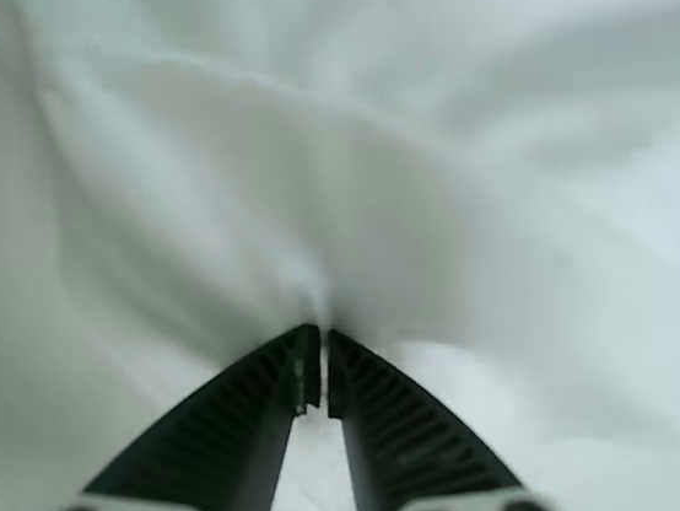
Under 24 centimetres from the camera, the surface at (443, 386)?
Yes

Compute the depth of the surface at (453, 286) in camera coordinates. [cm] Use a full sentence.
The surface at (453, 286) appears at a camera distance of 11.3 centimetres.

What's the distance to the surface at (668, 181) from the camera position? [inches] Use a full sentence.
The camera is separated from the surface at (668, 181) by 3.9 inches.

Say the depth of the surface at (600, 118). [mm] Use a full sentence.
The camera sees the surface at (600, 118) at a depth of 96 millimetres.

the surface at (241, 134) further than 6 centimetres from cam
Yes

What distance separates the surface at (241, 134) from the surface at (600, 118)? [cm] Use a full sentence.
The vector from the surface at (241, 134) to the surface at (600, 118) has a length of 6.4 centimetres.

